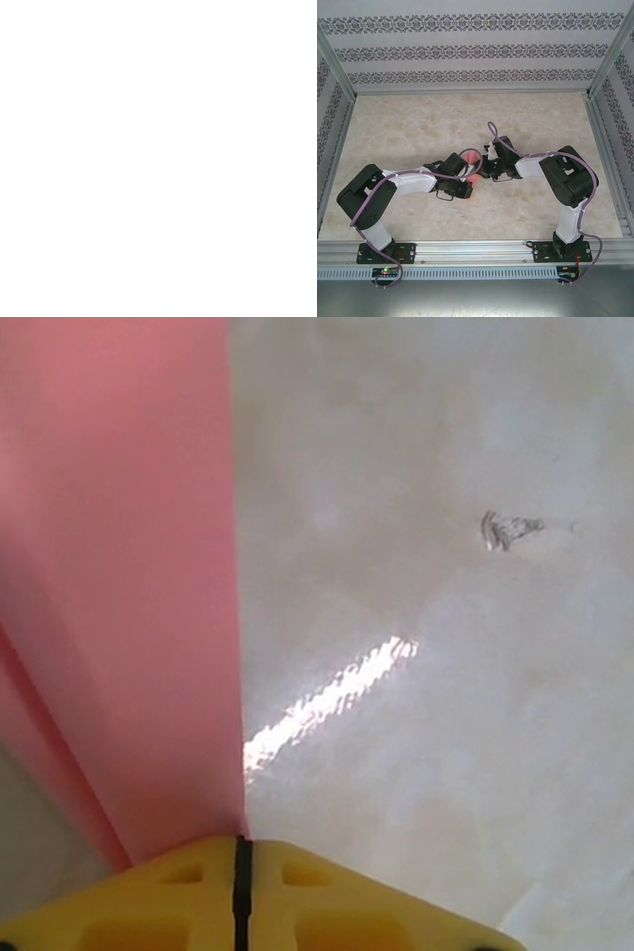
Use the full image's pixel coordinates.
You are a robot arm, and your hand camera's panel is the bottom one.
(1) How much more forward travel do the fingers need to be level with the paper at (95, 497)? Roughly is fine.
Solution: 0.01 metres
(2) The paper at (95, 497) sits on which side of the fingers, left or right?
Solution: Left
